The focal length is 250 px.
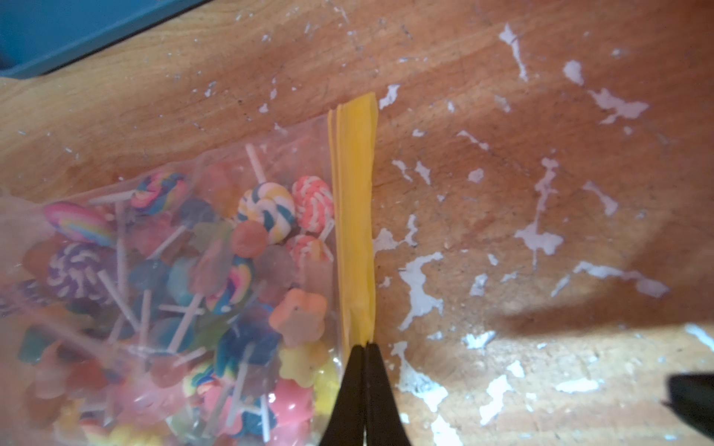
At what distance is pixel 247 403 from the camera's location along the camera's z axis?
10.5cm

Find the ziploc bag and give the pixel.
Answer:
[308,154]

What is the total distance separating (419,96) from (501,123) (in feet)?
0.116

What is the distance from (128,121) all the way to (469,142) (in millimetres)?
180

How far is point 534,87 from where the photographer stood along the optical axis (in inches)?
3.98

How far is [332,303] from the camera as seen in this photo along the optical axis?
10.6 cm

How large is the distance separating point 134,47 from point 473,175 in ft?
0.616

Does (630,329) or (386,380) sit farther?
(630,329)

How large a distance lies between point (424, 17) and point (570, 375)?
0.154 m

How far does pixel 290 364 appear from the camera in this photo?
0.340ft

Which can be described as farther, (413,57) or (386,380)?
(413,57)

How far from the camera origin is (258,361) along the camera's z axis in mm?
104

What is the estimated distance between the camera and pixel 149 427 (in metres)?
0.112

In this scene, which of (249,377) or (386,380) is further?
(249,377)

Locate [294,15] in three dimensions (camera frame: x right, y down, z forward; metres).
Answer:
(-0.032, -0.089, 0.119)

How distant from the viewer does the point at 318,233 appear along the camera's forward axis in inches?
4.40

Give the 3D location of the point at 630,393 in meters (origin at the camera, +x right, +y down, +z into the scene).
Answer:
(0.107, 0.066, 0.099)

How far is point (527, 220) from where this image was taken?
0.339 ft

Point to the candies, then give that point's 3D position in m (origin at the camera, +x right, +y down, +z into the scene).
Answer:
(266, 210), at (-0.043, -0.002, 0.114)
